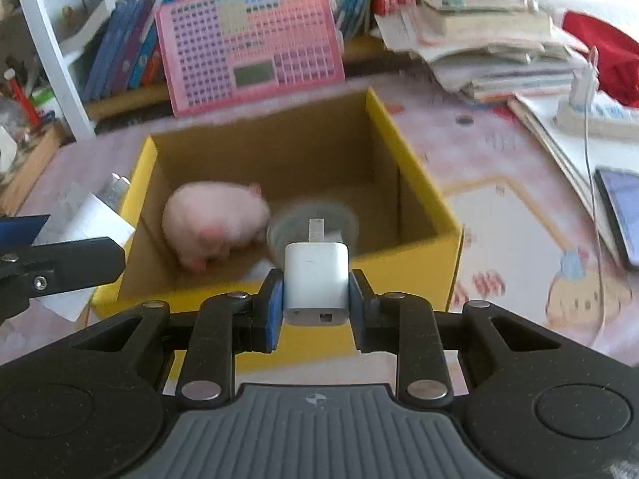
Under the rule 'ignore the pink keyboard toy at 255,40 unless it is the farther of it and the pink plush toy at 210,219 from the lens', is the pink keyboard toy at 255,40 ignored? no
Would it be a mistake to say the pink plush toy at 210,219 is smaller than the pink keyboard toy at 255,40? no
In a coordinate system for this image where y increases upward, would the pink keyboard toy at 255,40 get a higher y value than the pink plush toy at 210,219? yes
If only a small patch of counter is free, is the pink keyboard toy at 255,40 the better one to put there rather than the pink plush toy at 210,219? no
